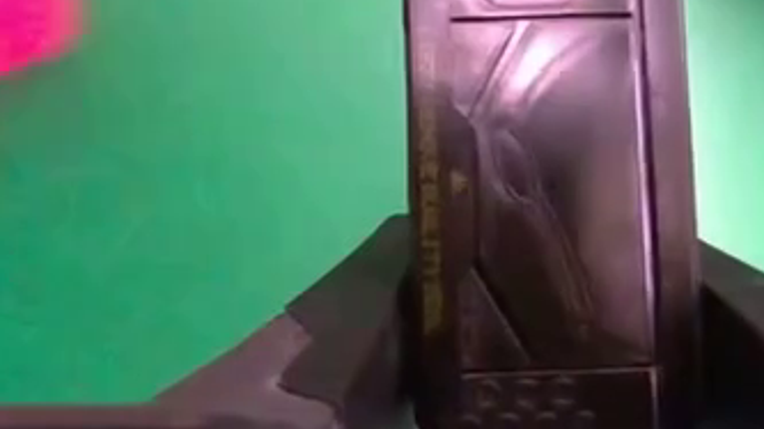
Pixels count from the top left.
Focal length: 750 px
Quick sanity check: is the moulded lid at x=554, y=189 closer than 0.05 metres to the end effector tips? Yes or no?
yes
